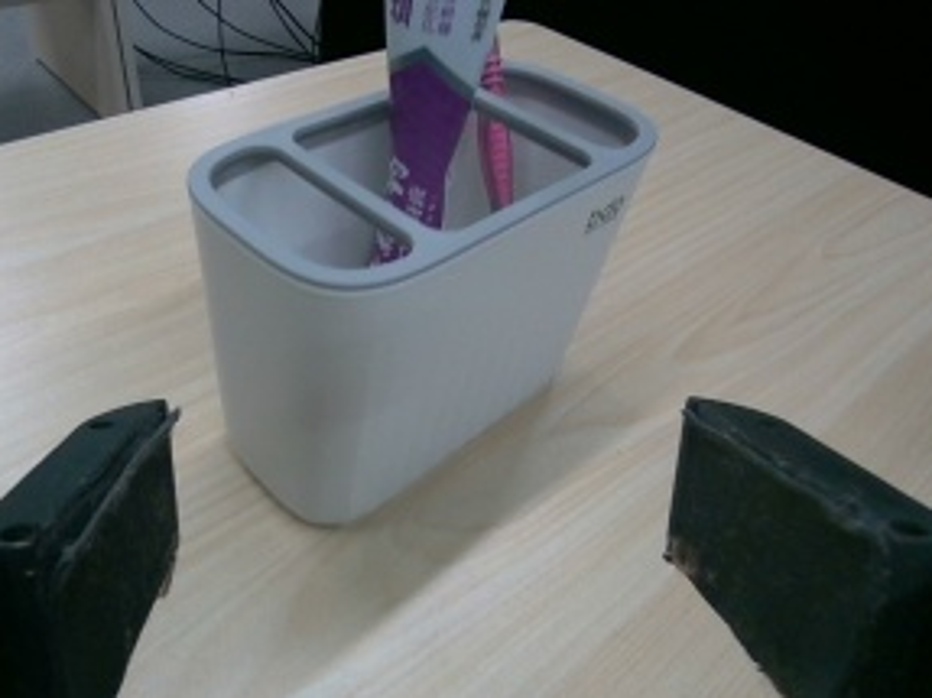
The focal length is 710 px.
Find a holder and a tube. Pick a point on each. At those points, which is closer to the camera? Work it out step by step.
Holder: pixel (414, 310), depth ≈ 17.9 cm
Tube: pixel (430, 112), depth ≈ 21.3 cm
Comparison: 17.9 < 21.3
Closer: holder
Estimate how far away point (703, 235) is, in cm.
40.6
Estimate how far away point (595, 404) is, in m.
0.304
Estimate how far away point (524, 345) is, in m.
0.251
